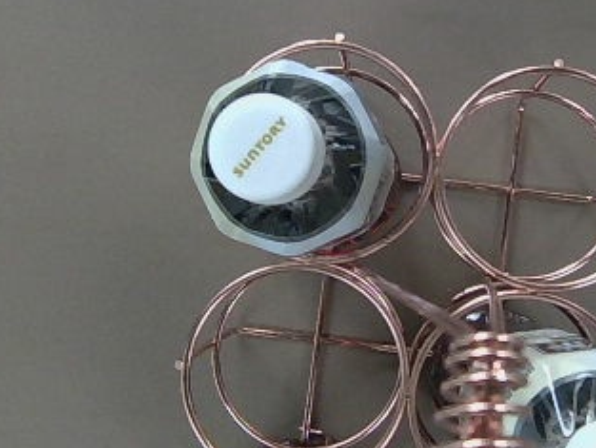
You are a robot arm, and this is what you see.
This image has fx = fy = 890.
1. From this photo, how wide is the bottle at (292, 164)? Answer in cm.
5.6
